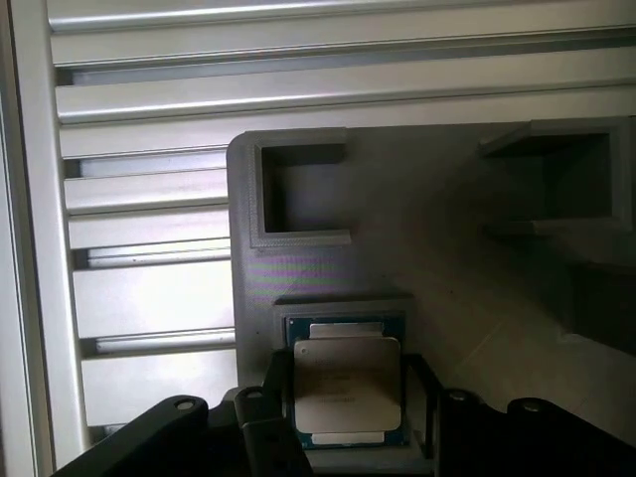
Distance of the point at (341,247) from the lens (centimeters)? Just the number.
16.4
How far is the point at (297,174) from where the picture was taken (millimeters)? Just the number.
163
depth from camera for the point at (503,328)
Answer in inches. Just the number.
6.5
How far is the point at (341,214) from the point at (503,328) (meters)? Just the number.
0.084
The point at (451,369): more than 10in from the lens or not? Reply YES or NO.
NO
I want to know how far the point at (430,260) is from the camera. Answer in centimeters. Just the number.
16.4
